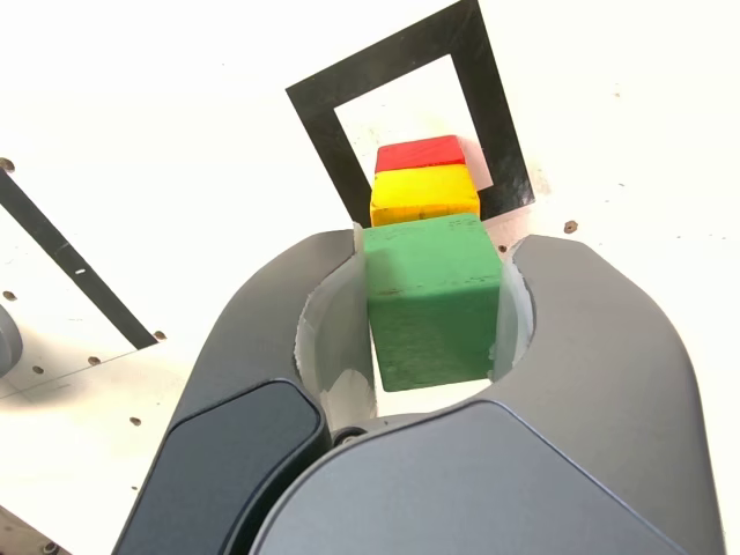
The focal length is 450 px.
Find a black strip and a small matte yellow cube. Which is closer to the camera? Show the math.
Black strip: at (132, 328), depth ~ 31.4 cm
Small matte yellow cube: at (417, 193), depth ~ 17.5 cm
Depths: 17.5 < 31.4
Closer to the camera: small matte yellow cube
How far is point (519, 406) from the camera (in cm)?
6.2
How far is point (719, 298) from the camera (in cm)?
27.0
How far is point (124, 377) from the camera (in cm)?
34.1
